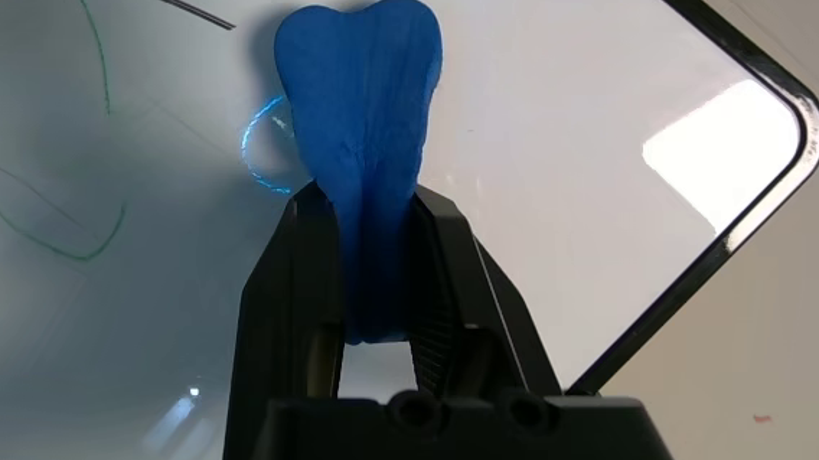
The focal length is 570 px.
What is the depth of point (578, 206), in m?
0.170
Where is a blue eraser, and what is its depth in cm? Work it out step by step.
Location: (358, 71)
Edges: (354, 11), (390, 340)
Size in the image = √((390 - 354)² + (340 - 11)²) = 331 px
True size ≈ 7.3 cm
Distance = focal length · true size / size in the image = 570 · 7.3 / 331 = 12.6 cm
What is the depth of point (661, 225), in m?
0.172
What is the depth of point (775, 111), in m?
0.169
